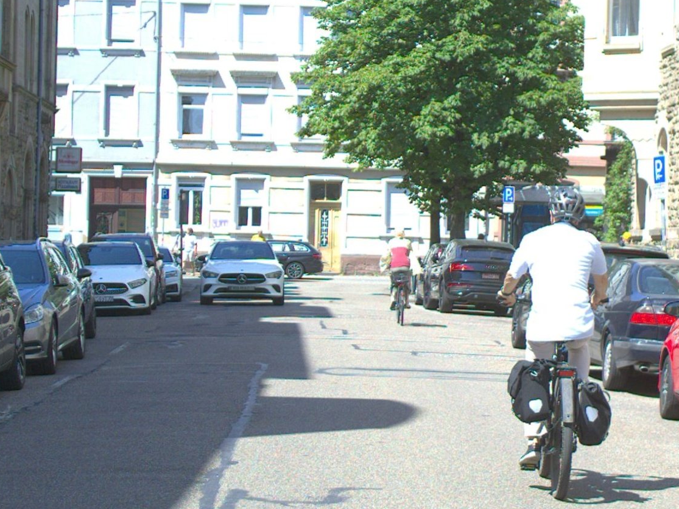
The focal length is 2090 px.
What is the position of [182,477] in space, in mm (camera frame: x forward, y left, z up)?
(13294, 996, -1408)

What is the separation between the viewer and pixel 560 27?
54653mm

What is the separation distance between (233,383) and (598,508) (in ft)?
31.1

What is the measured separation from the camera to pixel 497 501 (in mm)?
12306

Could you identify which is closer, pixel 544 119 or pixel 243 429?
pixel 243 429

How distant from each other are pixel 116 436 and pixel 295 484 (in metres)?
3.14

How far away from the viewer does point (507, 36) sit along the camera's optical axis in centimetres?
5426

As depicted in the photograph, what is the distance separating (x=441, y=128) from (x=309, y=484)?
41025 millimetres

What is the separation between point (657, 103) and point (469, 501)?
32.6 m

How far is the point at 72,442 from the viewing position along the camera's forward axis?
1523cm

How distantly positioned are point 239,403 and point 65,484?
627 centimetres

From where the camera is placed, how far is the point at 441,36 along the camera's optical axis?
55.6 metres

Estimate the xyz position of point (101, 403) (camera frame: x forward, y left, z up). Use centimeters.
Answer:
(1886, 215, -134)

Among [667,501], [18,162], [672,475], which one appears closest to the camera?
[667,501]

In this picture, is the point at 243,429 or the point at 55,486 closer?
the point at 55,486

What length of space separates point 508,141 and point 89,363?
3075 cm

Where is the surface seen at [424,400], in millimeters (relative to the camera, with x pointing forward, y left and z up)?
(19625, -794, -1363)

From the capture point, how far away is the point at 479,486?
42.8 ft

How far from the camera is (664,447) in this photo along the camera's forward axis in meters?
16.0

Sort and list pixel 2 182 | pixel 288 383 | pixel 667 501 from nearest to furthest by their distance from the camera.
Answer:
1. pixel 667 501
2. pixel 288 383
3. pixel 2 182

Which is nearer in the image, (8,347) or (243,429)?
(243,429)

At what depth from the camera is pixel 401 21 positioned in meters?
54.7

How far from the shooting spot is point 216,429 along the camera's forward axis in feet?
54.2
